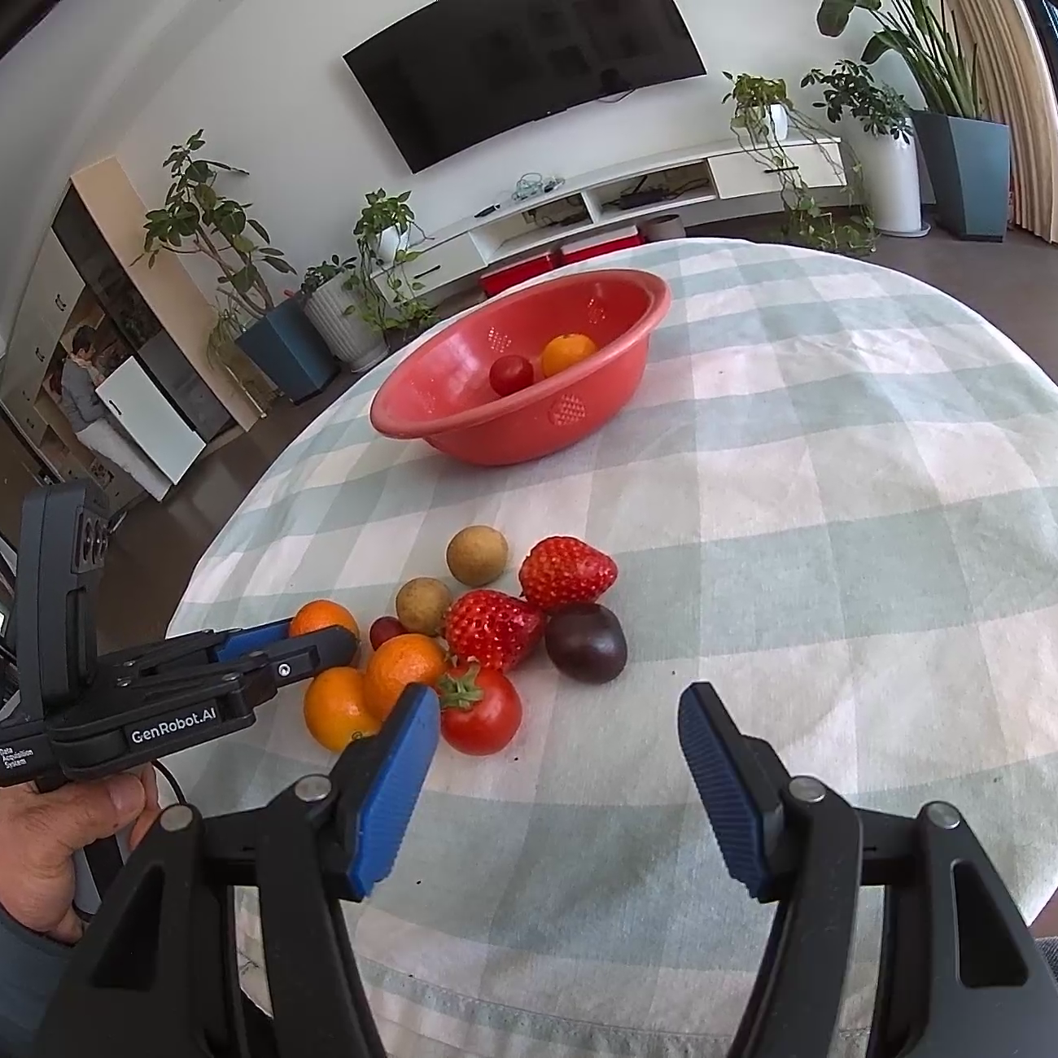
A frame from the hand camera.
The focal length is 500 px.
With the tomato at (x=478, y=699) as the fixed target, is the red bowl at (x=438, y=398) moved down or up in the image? down
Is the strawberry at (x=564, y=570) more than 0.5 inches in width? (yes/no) yes
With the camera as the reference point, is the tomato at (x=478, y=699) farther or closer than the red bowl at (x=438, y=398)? closer
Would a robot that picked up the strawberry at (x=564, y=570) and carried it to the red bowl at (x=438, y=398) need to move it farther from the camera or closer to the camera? farther
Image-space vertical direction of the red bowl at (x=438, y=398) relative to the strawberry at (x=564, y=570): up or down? up
